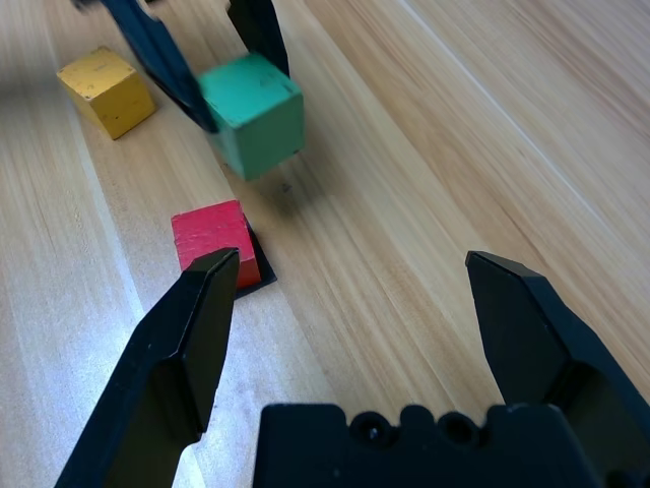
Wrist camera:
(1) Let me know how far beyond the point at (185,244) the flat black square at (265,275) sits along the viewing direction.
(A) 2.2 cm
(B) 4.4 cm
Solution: (B)
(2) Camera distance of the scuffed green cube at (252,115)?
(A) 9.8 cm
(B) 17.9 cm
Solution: (B)
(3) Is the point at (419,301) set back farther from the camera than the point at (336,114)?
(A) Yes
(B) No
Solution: (B)
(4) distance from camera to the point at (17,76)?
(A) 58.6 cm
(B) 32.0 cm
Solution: (B)
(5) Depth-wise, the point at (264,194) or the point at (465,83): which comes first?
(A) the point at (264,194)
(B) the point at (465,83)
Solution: (A)
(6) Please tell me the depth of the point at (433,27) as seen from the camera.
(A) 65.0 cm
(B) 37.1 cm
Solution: (B)
